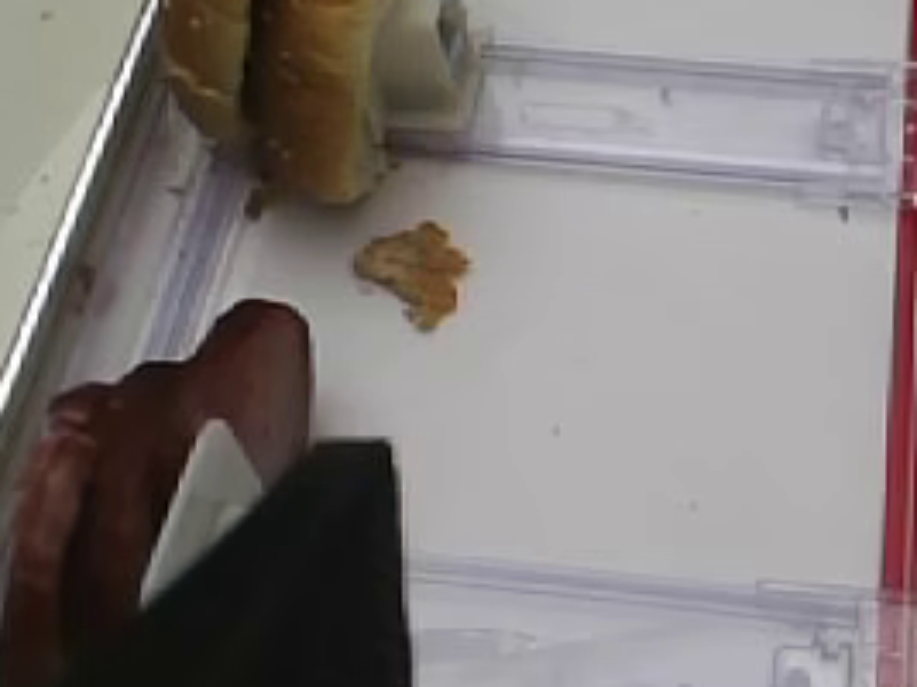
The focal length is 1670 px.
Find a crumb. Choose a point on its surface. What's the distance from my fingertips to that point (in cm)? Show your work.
Where the fingertips would meet: at (707, 573), depth ≈ 11.9 cm
Crumb: at (420, 266), depth ≈ 38.0 cm
Forward = object depth - fingertip depth = 38.0 - 11.9 = 26.1 cm
Right of the fingertips ≈ -6.5 cm
Down from the fingertips ≈ 0.3 cm
Distance = sqrt(forward^2 + right^2 + down^2) = sqrt(26.1^2 + (-6.5)^2 + 0.3^2) = 26.9 cm
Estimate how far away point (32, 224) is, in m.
0.386
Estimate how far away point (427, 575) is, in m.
0.339
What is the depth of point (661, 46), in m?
0.416
